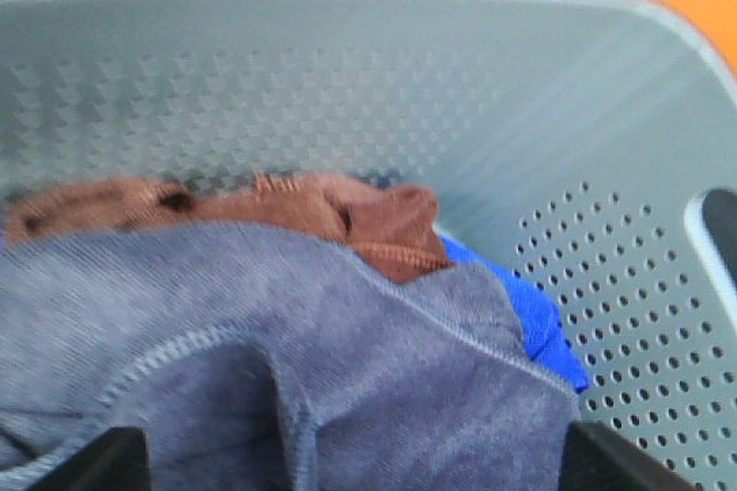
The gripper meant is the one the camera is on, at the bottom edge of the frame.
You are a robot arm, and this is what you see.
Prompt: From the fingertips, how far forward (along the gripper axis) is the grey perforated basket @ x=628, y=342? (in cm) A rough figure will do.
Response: 17 cm

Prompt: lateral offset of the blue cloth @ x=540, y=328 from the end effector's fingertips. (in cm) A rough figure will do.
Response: right: 9 cm

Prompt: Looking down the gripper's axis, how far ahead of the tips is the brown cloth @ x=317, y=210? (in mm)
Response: 158 mm

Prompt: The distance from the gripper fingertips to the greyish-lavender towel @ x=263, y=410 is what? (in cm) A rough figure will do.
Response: 11 cm

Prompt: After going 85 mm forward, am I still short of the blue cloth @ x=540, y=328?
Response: yep

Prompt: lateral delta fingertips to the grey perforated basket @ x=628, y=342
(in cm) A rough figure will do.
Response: right: 12 cm

